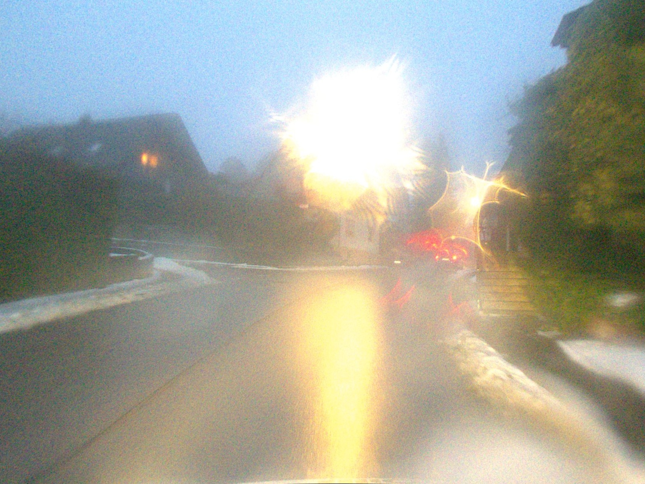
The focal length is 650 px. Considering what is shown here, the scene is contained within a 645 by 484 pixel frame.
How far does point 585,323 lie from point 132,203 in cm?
3251

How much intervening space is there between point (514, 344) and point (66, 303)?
862cm

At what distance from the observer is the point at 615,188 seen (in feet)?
29.4

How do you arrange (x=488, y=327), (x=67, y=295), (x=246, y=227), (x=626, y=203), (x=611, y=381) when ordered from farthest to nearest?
(x=246, y=227) > (x=67, y=295) > (x=488, y=327) > (x=626, y=203) > (x=611, y=381)

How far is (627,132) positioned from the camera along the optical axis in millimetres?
9118

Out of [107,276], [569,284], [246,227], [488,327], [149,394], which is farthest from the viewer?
[246,227]

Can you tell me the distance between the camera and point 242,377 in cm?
733

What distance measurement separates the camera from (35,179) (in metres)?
14.2

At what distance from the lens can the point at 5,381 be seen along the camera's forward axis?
6955mm

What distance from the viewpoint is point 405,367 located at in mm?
8351

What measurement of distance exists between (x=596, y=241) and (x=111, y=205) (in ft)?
39.9

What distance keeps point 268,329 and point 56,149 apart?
305 inches

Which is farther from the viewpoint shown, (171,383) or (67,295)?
(67,295)

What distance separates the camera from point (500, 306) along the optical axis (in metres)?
14.7

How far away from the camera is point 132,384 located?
6938 millimetres

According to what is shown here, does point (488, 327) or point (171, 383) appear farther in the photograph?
point (488, 327)

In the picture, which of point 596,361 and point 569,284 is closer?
point 596,361

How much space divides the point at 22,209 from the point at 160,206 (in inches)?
984

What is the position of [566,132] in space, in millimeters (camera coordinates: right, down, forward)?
(3744, -1591, 9897)

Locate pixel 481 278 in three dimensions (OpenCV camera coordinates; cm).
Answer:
(376, 82, 1528)

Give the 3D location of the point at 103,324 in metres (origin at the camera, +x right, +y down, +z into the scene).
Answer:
(-3.88, 1.39, 11.64)

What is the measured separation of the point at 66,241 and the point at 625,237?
1191 cm

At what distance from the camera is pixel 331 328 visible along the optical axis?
1188 cm
